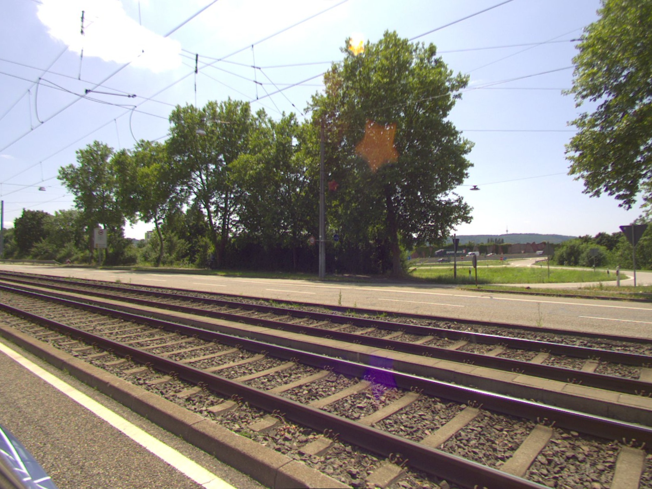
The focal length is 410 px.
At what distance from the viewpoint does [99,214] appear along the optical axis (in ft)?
183

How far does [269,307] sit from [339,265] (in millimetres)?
25818

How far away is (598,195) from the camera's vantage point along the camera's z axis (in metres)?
17.6

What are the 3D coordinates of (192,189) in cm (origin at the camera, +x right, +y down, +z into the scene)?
(-1432, -574, 4371)

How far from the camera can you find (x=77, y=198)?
58938 millimetres

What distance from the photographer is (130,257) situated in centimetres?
5715

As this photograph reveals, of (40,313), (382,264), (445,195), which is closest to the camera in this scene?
(40,313)

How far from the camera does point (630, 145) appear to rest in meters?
16.5

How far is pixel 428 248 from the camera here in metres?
31.4

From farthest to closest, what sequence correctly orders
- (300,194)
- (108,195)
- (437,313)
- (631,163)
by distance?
1. (108,195)
2. (300,194)
3. (631,163)
4. (437,313)

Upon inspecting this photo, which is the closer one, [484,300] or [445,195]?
[484,300]

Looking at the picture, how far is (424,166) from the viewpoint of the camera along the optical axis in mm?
28079

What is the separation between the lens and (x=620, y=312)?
11.5 metres

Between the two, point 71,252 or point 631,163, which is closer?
point 631,163

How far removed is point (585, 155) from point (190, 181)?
3477 centimetres

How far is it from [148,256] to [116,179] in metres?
16.3

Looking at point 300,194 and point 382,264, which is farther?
point 300,194

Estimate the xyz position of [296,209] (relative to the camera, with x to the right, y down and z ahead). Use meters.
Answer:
(-2.58, -3.03, 36.48)

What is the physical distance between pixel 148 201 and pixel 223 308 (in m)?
42.0

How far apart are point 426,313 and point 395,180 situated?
1774 centimetres

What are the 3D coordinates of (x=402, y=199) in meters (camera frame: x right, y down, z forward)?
(6.07, -3.45, 32.11)

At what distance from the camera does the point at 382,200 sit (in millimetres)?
32267

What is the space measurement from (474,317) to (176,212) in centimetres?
4138
